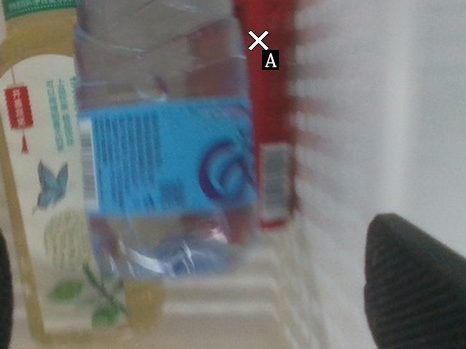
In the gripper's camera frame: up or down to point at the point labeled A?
up
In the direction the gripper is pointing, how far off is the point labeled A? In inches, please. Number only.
5.5
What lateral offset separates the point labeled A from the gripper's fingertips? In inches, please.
1.2 to the right
